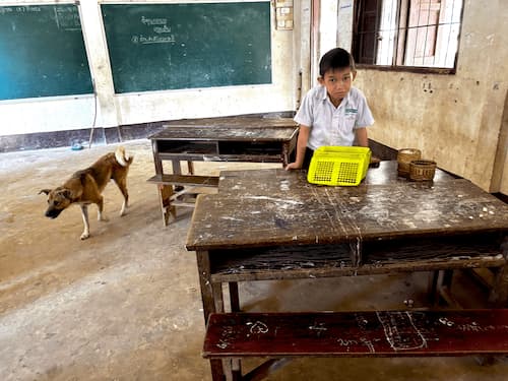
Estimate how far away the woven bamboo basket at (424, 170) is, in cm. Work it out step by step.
Edges: (409, 170), (435, 170)
True size ~ 13.4 cm
Size in the image = 435 - 409 = 26 px
Focal length ~ 360 px
Distance = focal length * true size / size in the image = 360 * 13.4 / 26 = 185.5 cm
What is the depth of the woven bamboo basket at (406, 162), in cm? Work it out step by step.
Edges: (407, 148), (407, 178)
True size ~ 15.8 cm
Size in the image = 178 - 148 = 30 px
Distance = focal length * true size / size in the image = 360 * 15.8 / 30 = 189.6 cm
